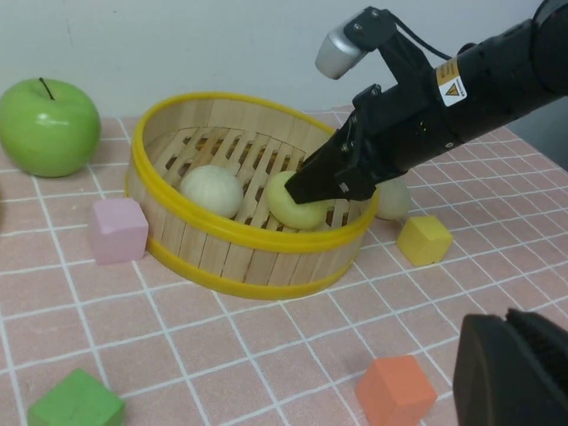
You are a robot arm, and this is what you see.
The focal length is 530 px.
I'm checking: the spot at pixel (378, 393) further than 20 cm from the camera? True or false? true
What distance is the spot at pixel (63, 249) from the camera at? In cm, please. about 40.8 cm
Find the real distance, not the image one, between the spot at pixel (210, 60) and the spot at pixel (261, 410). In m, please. about 0.385 m
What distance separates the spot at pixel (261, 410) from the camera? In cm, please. about 34.9 cm
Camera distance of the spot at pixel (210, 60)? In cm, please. about 58.7 cm
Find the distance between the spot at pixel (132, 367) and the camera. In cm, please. about 34.7 cm
